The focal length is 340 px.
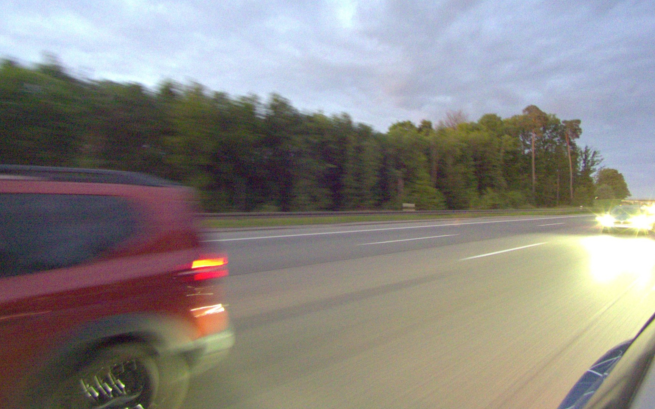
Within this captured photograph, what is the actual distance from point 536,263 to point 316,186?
38.4m

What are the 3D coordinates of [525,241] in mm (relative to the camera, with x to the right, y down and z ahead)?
(7460, 1343, 13010)

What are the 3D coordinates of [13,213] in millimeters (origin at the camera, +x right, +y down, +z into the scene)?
(-1682, 48, 1815)

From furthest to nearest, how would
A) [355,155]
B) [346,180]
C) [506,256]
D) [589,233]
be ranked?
[355,155] → [346,180] → [589,233] → [506,256]

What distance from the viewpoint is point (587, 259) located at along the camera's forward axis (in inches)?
360

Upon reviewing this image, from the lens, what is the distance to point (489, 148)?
7398 cm

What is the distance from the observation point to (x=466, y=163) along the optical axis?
67682 millimetres

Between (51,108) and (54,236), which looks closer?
(54,236)

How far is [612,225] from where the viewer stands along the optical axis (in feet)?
59.8

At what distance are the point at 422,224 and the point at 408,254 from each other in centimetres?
1352

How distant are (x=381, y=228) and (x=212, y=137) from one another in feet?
74.5

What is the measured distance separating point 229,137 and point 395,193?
30366mm

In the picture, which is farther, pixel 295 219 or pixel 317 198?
pixel 317 198

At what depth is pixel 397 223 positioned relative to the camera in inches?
907

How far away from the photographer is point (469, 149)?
253 feet

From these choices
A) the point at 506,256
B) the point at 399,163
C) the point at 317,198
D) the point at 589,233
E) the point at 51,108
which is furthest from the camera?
the point at 399,163

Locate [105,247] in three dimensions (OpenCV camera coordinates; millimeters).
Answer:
(-1351, 250, 2073)

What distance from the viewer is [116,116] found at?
3224 centimetres

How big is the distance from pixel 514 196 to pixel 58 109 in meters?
75.2

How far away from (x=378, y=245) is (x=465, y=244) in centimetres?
317

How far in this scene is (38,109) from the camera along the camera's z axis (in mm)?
33450

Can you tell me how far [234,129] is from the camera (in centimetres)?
3694
